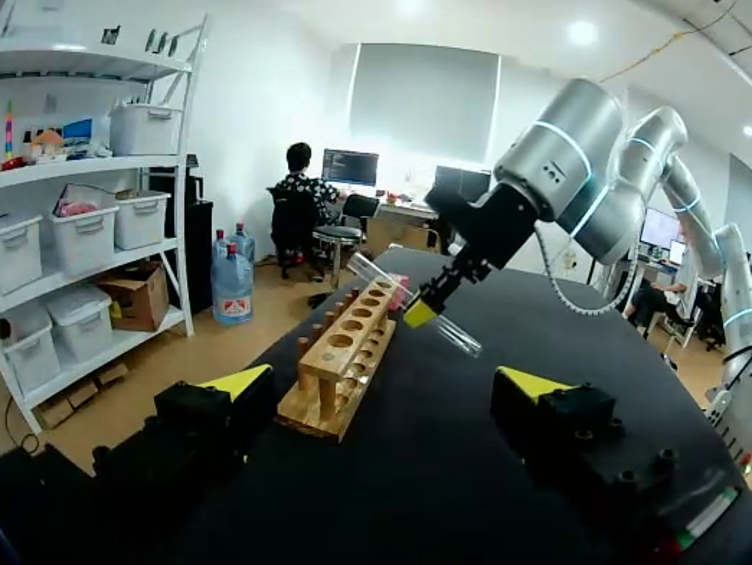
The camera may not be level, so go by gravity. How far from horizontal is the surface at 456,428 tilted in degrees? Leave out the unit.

0

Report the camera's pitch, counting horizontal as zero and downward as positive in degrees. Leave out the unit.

20

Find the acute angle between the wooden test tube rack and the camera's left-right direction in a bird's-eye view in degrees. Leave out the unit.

74

